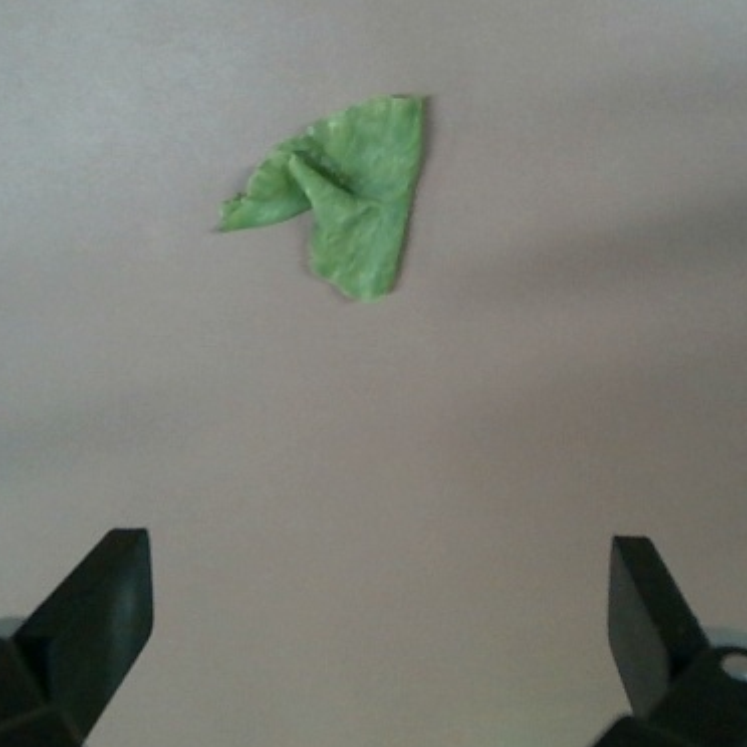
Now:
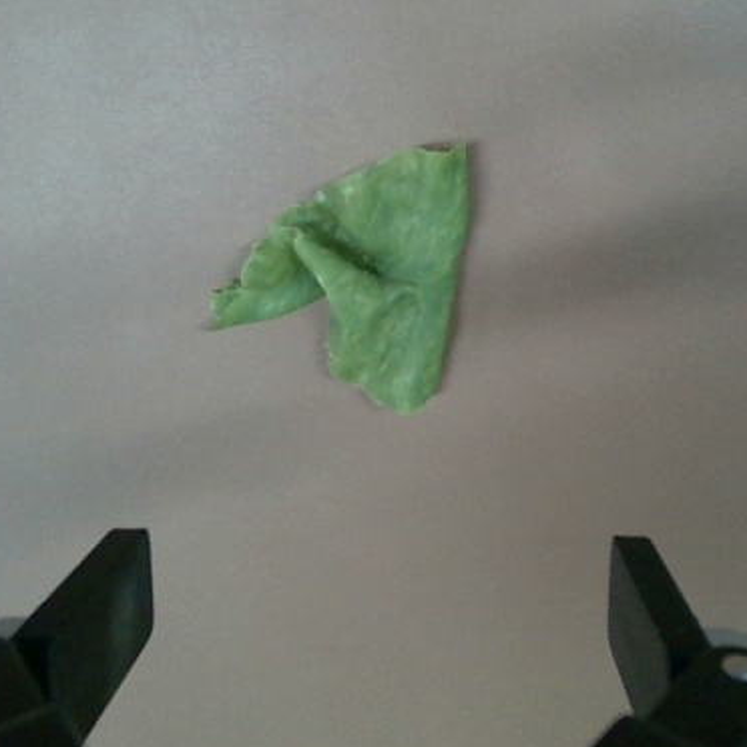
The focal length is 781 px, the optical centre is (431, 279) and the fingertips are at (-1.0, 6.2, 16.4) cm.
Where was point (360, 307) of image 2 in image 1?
[337, 215]
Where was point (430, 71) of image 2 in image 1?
[399, 40]
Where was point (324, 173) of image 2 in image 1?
[314, 114]
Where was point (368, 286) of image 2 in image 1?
[344, 199]
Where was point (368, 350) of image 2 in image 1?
[341, 251]
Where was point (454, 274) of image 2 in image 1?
[409, 195]
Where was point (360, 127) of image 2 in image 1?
[343, 80]
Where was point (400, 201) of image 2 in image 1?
[371, 136]
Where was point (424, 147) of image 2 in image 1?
[391, 95]
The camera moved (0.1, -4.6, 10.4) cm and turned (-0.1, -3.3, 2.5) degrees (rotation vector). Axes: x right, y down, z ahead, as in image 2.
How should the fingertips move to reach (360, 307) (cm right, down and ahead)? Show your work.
Match in image 1: (337, 215)
Lens distortion: small
Corrected for the turn = (337, 215) rotated by (0.1, 3.3, -2.5) degrees = (380, 217)
Disparity in y = 217 - 307 = -90 px
Pixels from centre = 217 - 279 = -62 px
Depth = (focal length * move down - pixels from centre * move ahead) / disparity = (781 * (-4.6) - (-62) * 10.4) / (-90) = (-3592.6 - (-644.8)) / (-90) = -2947.8 / (-90) = 32.8 cm
Right of the camera = (x - centre x) * depth / focal length = (360 - 431) * 32.8 / 781 = -3.0 cm
Down from the camera = (y - centre y) * depth / focal length = (307 - 279) * 32.8 / 781 = 1.2 cm
Offset = (right, down, depth) - fingertips = (-3.0, 1.2, 32.8) - (-1.0, 6.2, 16.4) = (-2.0, -5.0, 16.4) cm
If I closed now, would that point be between the fingertips? no
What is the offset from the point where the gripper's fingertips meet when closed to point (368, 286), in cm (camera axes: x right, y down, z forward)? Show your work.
Match in image 1: (344, 199)
Lens distortion: small
Corrected for the turn = (344, 199) rotated by (0.1, 3.3, -2.5) degrees = (386, 201)
Disparity in y = 201 - 286 = -85 px
Pixels from centre = 201 - 279 = -78 px
Depth = (focal length * move down - pixels from centre * move ahead) / disparity = (781 * (-4.6) - (-78) * 10.4) / (-85) = (-3592.6 - (-811.2)) / (-85) = -2781.4 / (-85) = 32.7 cm
Right of the camera = (x - centre x) * depth / focal length = (368 - 431) * 32.7 / 781 = -2.6 cm
Down from the camera = (y - centre y) * depth / focal length = (286 - 279) * 32.7 / 781 = 0.3 cm
Offset = (right, down, depth) - fingertips = (-2.6, 0.3, 32.7) - (-1.0, 6.2, 16.4) = (-1.6, -5.9, 16.3) cm
If I closed now, would that point be between the fingertips? no
